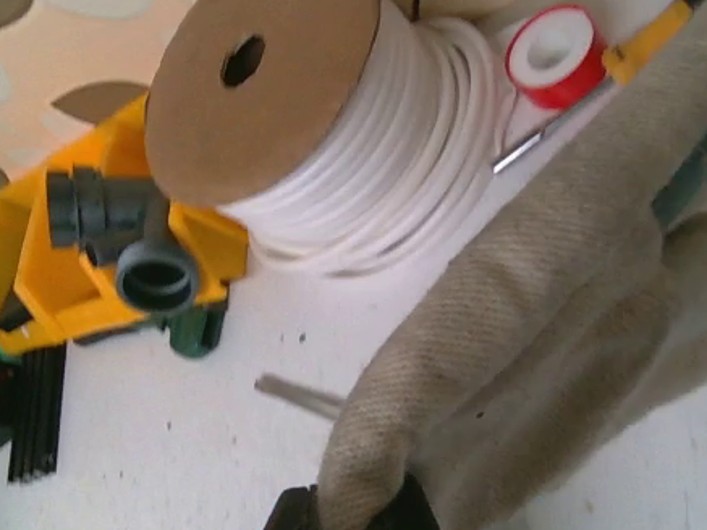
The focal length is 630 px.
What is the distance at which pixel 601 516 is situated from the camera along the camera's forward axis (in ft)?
0.913

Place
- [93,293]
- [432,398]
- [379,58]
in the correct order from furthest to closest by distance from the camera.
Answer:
[93,293]
[379,58]
[432,398]

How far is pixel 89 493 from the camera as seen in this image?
532mm

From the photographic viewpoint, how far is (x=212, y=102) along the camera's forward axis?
0.358 metres

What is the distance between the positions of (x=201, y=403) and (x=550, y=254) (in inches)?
16.67

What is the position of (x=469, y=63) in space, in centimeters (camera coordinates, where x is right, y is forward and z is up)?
(6.8, 37.7, 11.8)

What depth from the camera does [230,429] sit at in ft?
1.463

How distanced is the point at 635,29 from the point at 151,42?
330mm

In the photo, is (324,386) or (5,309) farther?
(5,309)

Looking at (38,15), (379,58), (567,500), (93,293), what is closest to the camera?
(567,500)

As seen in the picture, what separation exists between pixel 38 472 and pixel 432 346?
0.606m

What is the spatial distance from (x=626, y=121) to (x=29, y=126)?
59.6 cm

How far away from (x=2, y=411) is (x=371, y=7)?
56.6cm

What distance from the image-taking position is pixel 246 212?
352 millimetres

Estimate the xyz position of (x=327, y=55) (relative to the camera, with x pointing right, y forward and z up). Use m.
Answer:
(-0.013, 0.318, 0.104)

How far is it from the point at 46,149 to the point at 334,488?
0.627 metres

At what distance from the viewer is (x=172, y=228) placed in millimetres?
438

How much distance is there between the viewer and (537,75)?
1.143 ft

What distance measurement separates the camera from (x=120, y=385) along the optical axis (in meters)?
0.553

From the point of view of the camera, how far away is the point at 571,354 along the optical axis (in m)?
0.122

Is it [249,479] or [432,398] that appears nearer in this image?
[432,398]

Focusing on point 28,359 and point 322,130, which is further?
point 28,359

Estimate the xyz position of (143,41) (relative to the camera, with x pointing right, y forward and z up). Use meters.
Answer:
(-0.157, 0.470, 0.167)
